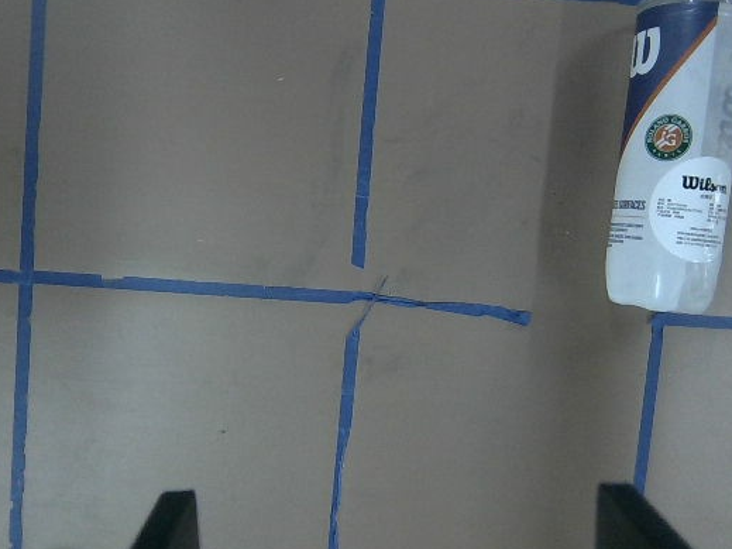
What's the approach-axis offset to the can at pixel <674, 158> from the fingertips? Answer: 28.7 centimeters
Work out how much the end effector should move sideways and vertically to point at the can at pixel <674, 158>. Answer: right 20.4 centimeters, up 10.0 centimeters
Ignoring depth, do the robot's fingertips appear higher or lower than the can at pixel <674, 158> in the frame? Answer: lower
